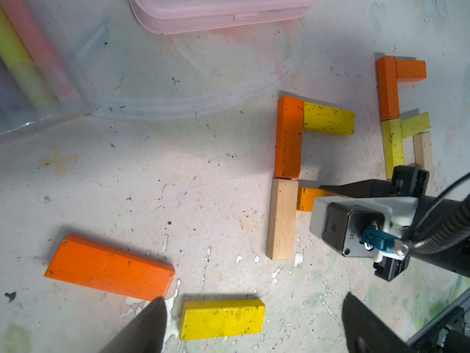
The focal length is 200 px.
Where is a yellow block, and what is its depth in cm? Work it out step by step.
Location: (210, 319)
Endpoints: (181, 321), (263, 318)
Size in pixels = sqrt((263 - 181)**2 + (321 - 318)**2) = 82 px
Actual size ~ 8.9 cm
Distance = focal length * actual size / size in pixels = 200 * 8.9 / 82 = 21.7 cm
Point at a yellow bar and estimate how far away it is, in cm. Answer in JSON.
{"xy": [417, 124], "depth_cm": 35.5}
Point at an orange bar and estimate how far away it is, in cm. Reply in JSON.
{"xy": [87, 263], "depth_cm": 16.1}
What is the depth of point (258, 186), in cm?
23.7
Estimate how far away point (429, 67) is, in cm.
39.2
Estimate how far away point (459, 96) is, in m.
0.452
